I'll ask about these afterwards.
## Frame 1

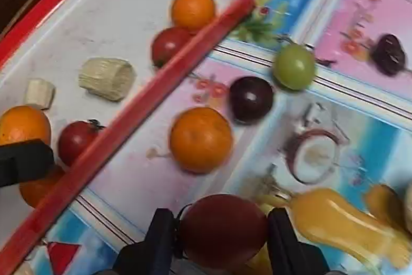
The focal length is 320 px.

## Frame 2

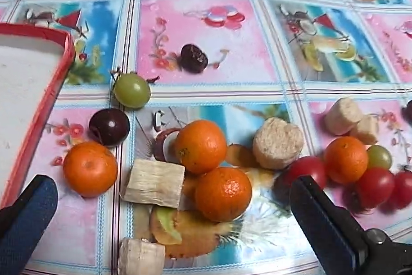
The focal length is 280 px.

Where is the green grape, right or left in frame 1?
right
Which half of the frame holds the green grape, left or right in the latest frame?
left
